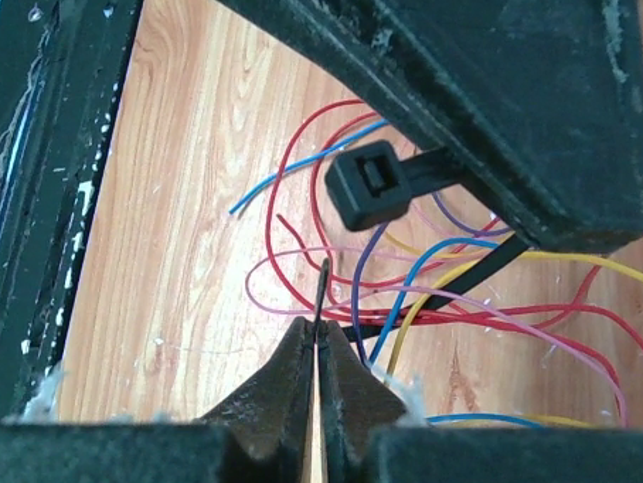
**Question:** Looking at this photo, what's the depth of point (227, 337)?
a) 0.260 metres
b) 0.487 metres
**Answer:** a

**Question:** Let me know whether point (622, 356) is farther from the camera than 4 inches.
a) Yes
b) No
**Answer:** a

